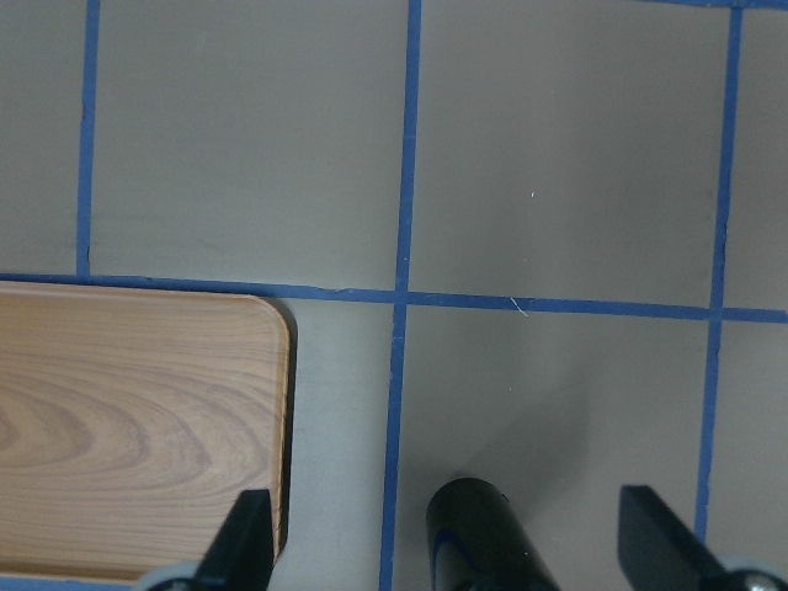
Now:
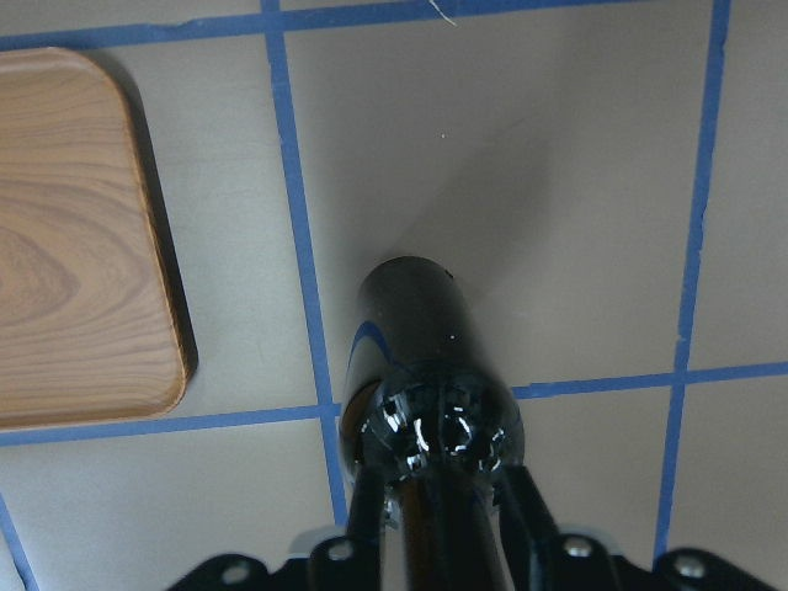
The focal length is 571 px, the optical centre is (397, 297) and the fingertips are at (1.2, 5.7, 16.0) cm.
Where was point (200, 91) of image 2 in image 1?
[340, 335]
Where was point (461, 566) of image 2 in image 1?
out of view
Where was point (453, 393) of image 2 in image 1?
out of view
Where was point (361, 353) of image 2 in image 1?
[445, 558]
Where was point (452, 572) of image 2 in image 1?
out of view
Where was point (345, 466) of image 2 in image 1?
out of view
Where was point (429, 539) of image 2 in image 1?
out of view
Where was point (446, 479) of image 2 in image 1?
out of view
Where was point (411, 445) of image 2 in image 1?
out of view
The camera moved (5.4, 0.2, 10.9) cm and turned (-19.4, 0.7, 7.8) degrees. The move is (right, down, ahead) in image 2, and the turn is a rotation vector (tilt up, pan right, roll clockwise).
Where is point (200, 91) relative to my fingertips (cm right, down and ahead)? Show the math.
In image 1: (340, 335)
Lens distortion: small
With the camera's turn undone = (340, 335) rotated by (19.4, -0.7, -7.8) degrees = (323, 147)
Disparity in x = 323 − 200 = 123 px
Pixels from centre = 323 − 397 = -74 px
Depth = (focal length × move right − pixels from centre × move ahead) / disparity = (571 × 5.4 − (-74) × 10.9) / 123 = (3083.4 − (-806.6)) / 123 = 3890 / 123 = 31.6 cm
Right of the camera = (x − centre x) × depth / focal length = (200 − 397) × 31.6 / 571 = -10.9 cm
Down from the camera = (y − centre y) × depth / focal length = (91 − 297) × 31.6 / 571 = -11.4 cm
Offset = (right, down, depth) − fingertips = (-10.9, -11.4, 31.6) − (1.2, 5.7, 16.0) = (-12.1, -17.1, 15.6) cm
Between the fingers? no
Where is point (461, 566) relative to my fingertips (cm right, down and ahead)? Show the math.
In image 1: out of view, so can't triangulate
Estimated depth ≈ 14.9 cm
Right of the camera = (x − centre x) × depth / focal length = (461 − 397) × 14.9 / 571 = 1.7 cm
Down from the camera = (y − centre y) × depth / focal length = (566 − 297) × 14.9 / 571 = 7.0 cm
Offset = (right, down, depth) − fingertips = (1.7, 7.0, 14.9) − (1.2, 5.7, 16.0) = (0.5, 1.3, -1.1) cm
Between the fingers? maybe
